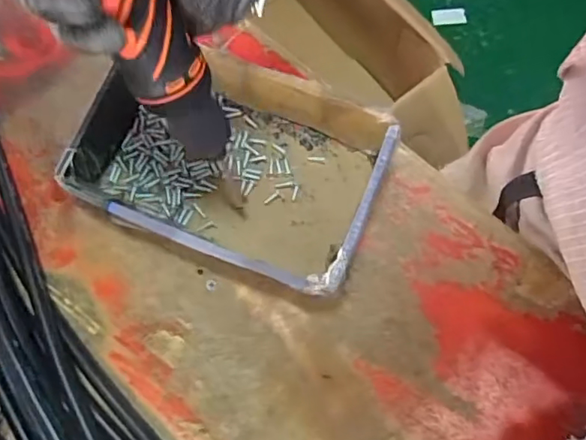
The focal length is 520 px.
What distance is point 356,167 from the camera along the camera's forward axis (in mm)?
394

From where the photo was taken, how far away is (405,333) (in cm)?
36.3

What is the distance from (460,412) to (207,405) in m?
0.17

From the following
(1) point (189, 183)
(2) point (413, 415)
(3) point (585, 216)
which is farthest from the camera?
(1) point (189, 183)

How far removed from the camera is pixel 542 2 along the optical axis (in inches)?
51.81

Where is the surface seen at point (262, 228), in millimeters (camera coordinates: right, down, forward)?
(-22, 6, 382)

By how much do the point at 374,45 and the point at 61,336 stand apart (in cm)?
90.8

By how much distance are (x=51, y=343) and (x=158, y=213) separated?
11.7cm

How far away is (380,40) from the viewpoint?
1.07m

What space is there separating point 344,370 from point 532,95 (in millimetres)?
1081

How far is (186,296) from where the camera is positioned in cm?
37.7

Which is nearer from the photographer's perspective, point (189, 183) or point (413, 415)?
point (413, 415)

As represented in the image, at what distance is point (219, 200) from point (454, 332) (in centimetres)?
19.1

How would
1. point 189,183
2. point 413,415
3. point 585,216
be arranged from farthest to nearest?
point 189,183 > point 413,415 > point 585,216

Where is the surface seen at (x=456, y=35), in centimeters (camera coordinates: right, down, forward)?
(42.3, -47.7, 135.7)

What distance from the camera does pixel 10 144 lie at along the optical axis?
0.41m

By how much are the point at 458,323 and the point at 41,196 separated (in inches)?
12.60

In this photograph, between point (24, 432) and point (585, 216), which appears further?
point (24, 432)

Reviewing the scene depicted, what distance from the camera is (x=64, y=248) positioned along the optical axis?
0.39 m

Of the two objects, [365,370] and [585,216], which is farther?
[365,370]

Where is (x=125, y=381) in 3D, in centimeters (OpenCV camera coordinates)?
(-11.7, 11.3, 36.6)

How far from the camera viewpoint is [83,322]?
374 millimetres

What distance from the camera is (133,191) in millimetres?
391
